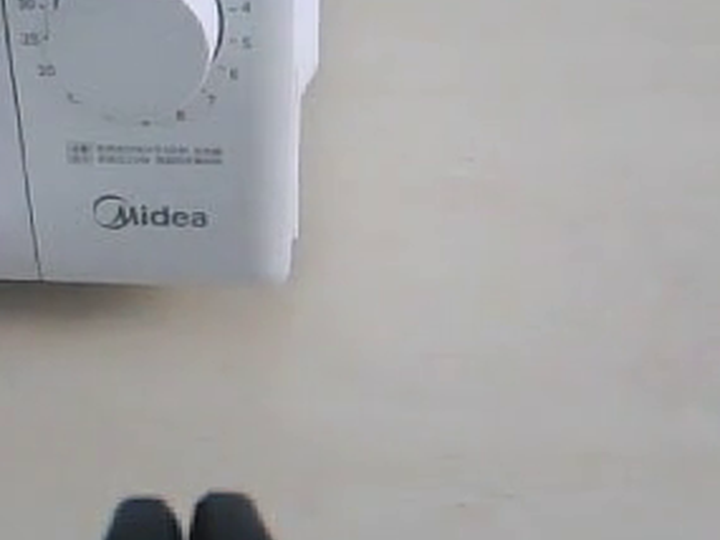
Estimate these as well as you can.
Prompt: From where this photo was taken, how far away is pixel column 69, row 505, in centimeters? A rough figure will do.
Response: 34 centimeters.

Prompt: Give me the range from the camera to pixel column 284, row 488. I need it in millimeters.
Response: 348 millimeters.

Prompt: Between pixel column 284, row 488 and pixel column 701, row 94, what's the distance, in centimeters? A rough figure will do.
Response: 27 centimeters.

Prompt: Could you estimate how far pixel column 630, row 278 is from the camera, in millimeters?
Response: 430 millimeters.

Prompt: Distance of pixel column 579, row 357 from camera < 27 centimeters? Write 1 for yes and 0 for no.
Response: 0

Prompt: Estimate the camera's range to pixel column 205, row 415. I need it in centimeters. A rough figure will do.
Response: 37 centimeters.

